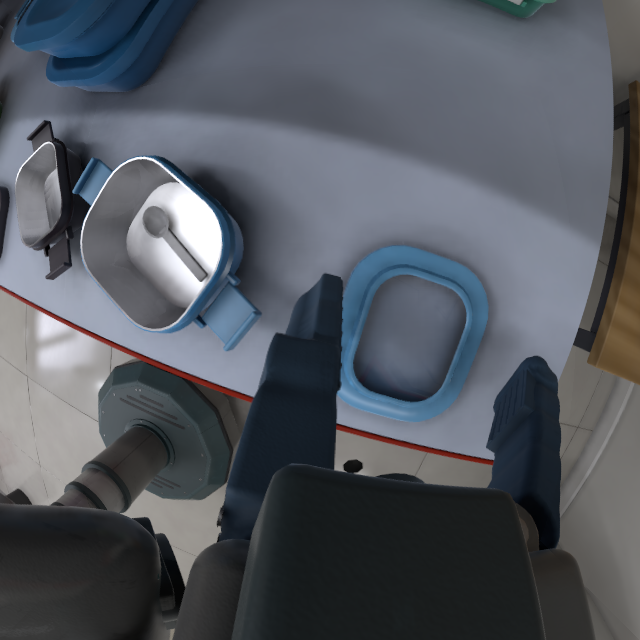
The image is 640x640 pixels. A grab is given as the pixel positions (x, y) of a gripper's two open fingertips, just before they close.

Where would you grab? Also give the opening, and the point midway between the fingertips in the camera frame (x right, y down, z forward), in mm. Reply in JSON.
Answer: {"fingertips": [[175, 335], [250, 204]], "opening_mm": 90, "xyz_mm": [-63, -27, 177]}

